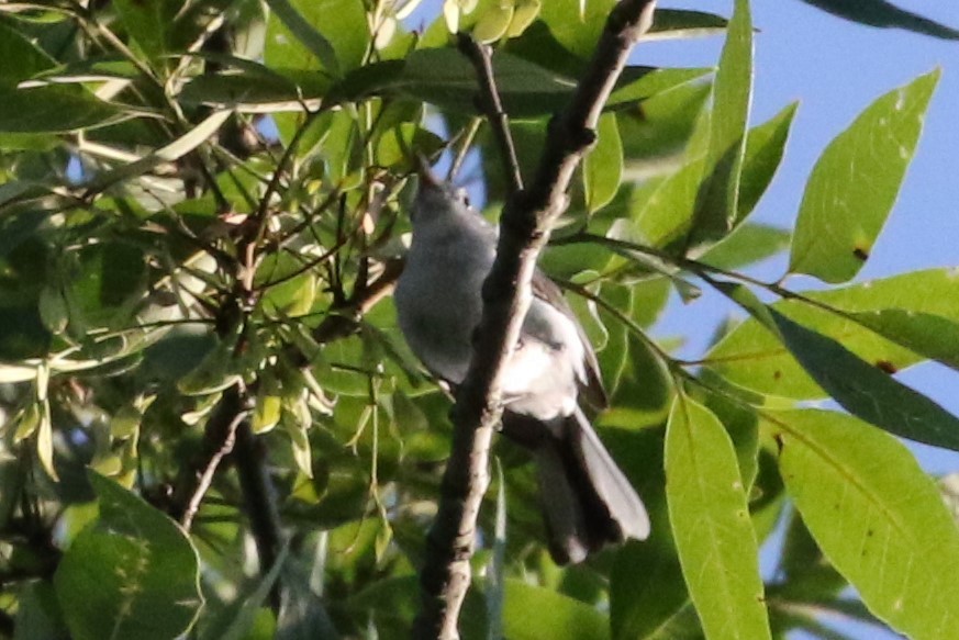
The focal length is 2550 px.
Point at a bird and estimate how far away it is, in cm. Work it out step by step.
Location: (528, 372)
Edges: (420, 171), (621, 540)
Apparent size = √((621 − 420)² + (540 − 171)²) = 420 px
Actual size ≈ 10.0 cm
Depth = focal length × actual size / apparent size = 2550 × 10.0 / 420 = 60.7 cm
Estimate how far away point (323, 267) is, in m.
0.510
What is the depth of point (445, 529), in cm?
48.1
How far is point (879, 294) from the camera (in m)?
0.497
